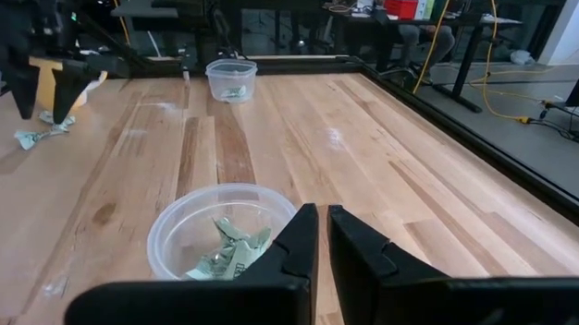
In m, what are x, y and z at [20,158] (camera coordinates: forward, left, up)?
(0.374, 0.331, 0.005)

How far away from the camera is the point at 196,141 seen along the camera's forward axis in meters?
0.431

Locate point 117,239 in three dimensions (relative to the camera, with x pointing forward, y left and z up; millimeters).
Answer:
(274, 155, -70)

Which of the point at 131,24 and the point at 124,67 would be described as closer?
the point at 124,67

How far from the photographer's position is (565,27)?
132.77 inches

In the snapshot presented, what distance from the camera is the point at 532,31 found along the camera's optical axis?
3.557 m

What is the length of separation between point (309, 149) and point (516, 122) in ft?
9.507

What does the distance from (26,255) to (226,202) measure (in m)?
0.174

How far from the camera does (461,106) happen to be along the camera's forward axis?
2.799 meters

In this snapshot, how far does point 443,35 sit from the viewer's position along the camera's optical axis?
2.464m

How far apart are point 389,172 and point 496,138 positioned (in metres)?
2.407

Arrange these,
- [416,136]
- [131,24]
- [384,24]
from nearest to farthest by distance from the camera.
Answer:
[416,136] → [131,24] → [384,24]

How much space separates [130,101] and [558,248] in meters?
0.632

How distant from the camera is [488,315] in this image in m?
0.036

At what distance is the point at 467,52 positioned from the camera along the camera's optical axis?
2.784 meters

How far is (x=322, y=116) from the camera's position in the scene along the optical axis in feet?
1.713

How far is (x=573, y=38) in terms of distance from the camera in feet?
11.154

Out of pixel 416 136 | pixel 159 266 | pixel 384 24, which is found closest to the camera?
pixel 159 266

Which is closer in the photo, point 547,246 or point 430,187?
point 547,246

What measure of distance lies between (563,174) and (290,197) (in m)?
2.356

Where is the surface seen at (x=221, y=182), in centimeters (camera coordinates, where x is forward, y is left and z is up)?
(35.2, 7.9, -2.3)

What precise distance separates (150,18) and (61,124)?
2.471 ft

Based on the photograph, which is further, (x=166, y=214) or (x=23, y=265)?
(x=23, y=265)
